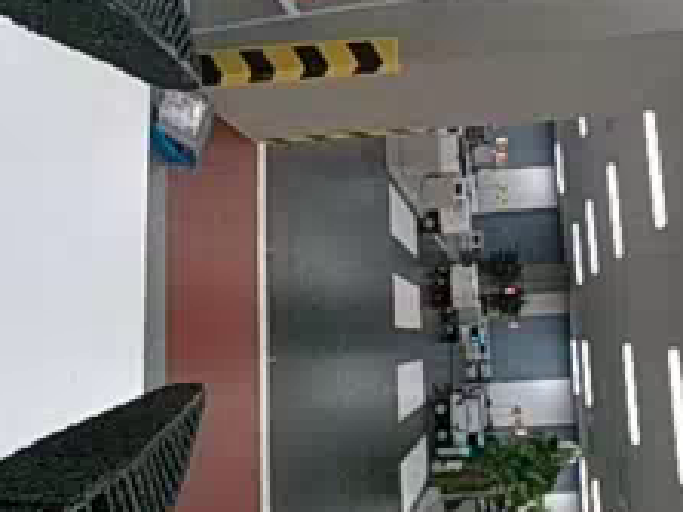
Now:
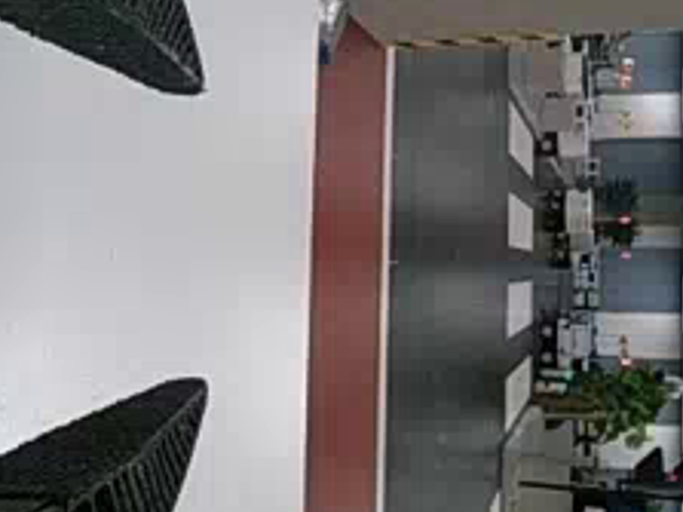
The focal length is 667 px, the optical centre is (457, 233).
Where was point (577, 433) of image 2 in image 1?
[478, 511]
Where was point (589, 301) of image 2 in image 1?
[482, 373]
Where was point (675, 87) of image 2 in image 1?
[548, 161]
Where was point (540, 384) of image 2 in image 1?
[437, 464]
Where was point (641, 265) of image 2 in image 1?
[530, 333]
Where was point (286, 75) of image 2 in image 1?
[109, 252]
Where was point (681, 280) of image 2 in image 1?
[568, 345]
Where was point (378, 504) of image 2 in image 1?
out of view
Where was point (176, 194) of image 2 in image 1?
out of view
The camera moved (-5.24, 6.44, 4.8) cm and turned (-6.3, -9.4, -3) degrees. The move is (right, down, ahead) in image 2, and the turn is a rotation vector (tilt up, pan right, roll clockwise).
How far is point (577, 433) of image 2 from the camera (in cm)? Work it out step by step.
In image 1: (478, 511)
Lens distortion: small
Corrected for the turn = (478, 511) rotated by (6.3, 9.4, 3) degrees = (574, 436)
Disparity in x = 574 - 577 = -3 px, too small to triangulate
Estimated depth ~ 909.5 cm
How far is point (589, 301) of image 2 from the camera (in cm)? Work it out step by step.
In image 1: (482, 373)
Lens distortion: small
Corrected for the turn = (482, 373) rotated by (6.3, 9.4, 3) degrees = (586, 304)
Disparity in x = 586 - 589 = -3 px, too small to triangulate
Estimated depth ~ 1068.0 cm
